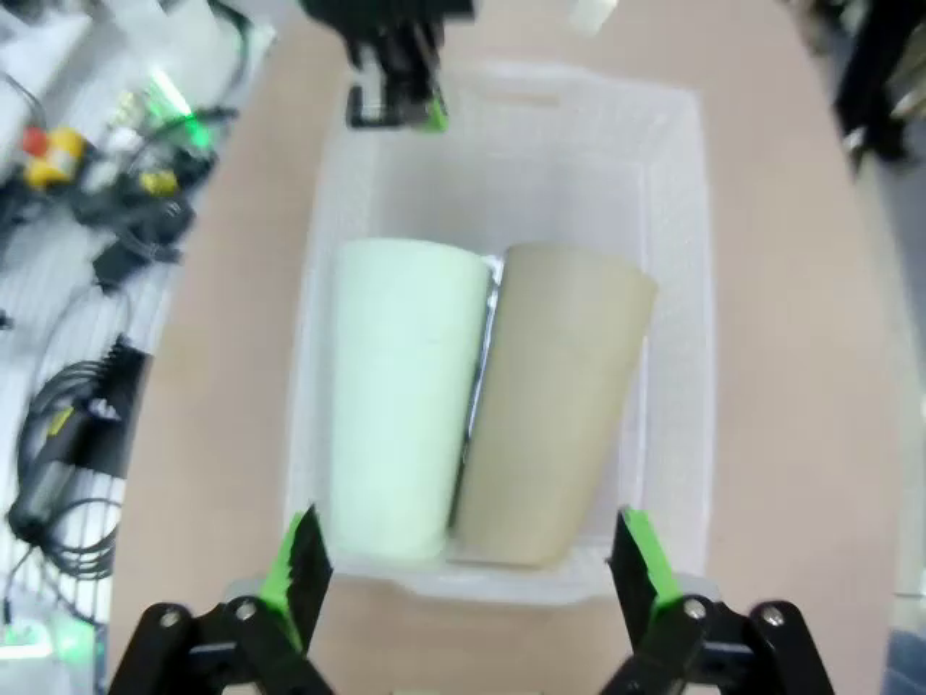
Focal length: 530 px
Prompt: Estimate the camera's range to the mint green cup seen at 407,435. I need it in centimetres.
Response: 24.4 cm

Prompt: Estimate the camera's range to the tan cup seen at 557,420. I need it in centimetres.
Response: 23.8 cm

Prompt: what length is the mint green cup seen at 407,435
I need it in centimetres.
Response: 15.6 cm

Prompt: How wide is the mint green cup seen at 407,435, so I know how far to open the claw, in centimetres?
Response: 7.2 cm

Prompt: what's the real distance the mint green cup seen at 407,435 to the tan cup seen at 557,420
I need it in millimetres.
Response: 70 mm

